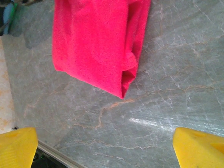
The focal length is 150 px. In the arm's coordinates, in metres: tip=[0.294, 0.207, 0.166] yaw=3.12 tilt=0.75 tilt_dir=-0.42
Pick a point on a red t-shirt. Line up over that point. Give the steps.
Red t-shirt: at (95, 38)
Going straight down, the gripper lands at: (174, 89)
Error right in the picture: about -0.109 m
Error up in the picture: about 0.071 m
Picture right, in the arm's axes = (cos(yaw), sin(yaw)) = (cos(3.12), sin(3.12)) = (-1.000, 0.022)
Picture up, in the arm's axes = (-sin(yaw), cos(yaw)) = (-0.022, -1.000)
Move = error right * picture right + error up * picture up = -0.109 * (-1.000, 0.022) + 0.071 * (-0.022, -1.000) = (0.107, -0.073) m
Target = tip + move = (0.294, 0.207) + (0.107, -0.073) = (0.401, 0.134) m
Length of the move = sqrt(0.107^2 + (-0.073)^2) = 0.130 m
Lined up already (within 0.02 m)? 0.130 >= 0.02, so no
